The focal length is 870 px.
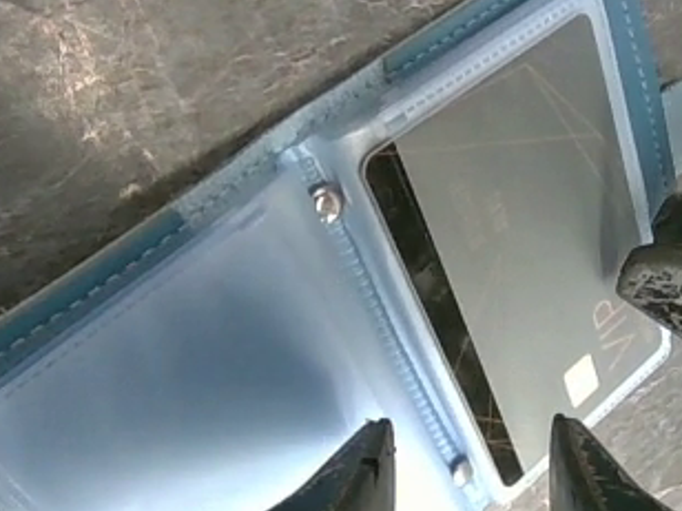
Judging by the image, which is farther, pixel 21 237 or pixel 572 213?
pixel 572 213

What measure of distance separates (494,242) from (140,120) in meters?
0.07

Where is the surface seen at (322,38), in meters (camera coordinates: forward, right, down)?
(0.145, -0.002, -0.035)

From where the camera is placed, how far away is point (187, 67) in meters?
0.14

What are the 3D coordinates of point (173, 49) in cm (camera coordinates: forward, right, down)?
(13.4, -2.3, -2.9)

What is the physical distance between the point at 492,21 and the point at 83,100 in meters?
0.07

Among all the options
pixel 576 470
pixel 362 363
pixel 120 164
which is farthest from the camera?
pixel 362 363

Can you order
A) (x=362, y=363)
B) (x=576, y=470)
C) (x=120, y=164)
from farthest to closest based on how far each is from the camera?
(x=362, y=363) > (x=120, y=164) > (x=576, y=470)

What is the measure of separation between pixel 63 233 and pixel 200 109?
0.089ft

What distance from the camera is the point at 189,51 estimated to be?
13.5 centimetres

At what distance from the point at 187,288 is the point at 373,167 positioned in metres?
0.04

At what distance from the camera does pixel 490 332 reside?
0.17m

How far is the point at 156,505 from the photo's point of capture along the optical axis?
0.453 feet

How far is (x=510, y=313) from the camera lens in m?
0.17

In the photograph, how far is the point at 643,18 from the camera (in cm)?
17.5

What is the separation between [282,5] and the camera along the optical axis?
0.459 feet

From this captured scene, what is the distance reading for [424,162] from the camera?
149mm

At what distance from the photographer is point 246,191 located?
0.14 metres

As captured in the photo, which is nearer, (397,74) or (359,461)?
(359,461)

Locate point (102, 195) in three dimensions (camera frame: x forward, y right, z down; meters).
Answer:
(0.135, -0.034, -0.008)

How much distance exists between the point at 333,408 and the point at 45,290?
5.1 centimetres

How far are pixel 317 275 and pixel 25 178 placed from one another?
45 millimetres
